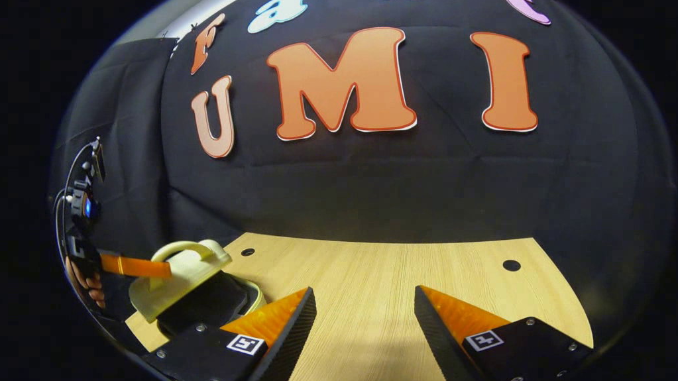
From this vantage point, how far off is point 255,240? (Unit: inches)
30.5in
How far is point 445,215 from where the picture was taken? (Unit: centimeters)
52.0cm
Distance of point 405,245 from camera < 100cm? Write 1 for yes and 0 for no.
1
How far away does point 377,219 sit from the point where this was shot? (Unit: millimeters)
594mm
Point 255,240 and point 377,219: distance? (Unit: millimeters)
493mm
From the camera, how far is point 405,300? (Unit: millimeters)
398mm
